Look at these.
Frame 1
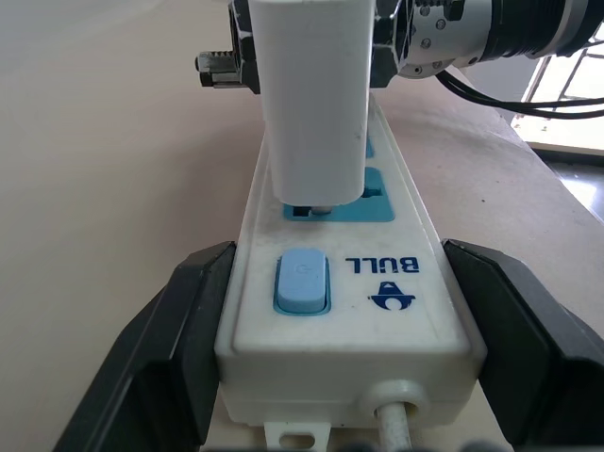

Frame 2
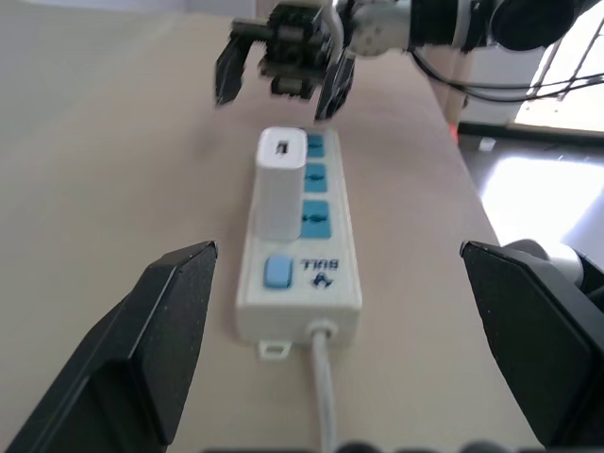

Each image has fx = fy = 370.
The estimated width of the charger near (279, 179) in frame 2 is 23mm.
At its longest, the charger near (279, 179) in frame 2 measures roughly 58mm.
